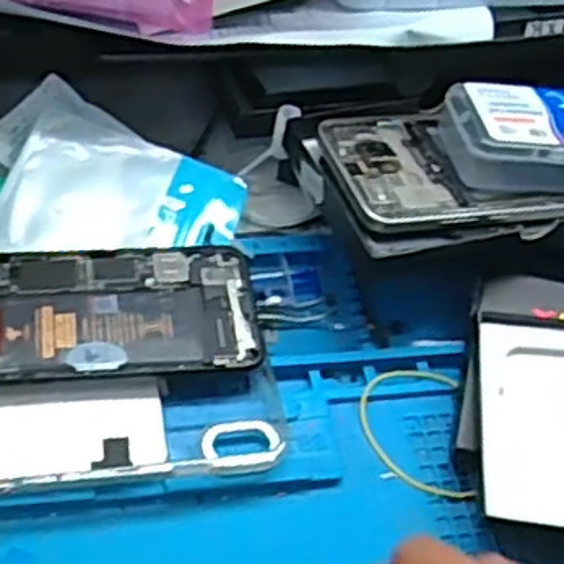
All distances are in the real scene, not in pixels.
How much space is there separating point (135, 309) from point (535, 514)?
0.635ft

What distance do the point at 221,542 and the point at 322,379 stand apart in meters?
0.096

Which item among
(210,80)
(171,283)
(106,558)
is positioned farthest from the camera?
(210,80)

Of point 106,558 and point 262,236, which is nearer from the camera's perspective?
point 106,558

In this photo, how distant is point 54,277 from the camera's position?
1.428ft

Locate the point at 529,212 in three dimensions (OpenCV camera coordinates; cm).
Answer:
(11.8, -3.4, 45.1)

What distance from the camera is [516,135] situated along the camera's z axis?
0.444 m

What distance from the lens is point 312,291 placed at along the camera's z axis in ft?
1.561

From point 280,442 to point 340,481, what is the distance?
0.111 feet

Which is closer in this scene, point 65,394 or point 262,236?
point 65,394

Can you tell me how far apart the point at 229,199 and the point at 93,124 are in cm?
8.5

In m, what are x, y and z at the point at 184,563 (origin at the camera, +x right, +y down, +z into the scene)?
(-0.041, 0.117, 0.387)

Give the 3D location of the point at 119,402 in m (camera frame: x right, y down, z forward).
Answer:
(-0.073, 0.054, 0.409)

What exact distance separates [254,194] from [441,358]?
0.141 meters

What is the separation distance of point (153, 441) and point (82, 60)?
240mm

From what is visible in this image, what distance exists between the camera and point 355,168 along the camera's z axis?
0.448m

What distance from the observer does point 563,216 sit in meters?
0.453

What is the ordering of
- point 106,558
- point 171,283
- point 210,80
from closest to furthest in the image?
point 106,558
point 171,283
point 210,80

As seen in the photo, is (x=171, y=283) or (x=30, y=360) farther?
(x=171, y=283)

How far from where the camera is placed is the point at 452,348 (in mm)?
465

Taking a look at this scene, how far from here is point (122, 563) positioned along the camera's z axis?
0.383 m

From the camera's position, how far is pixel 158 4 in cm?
43.6

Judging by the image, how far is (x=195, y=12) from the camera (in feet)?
1.447
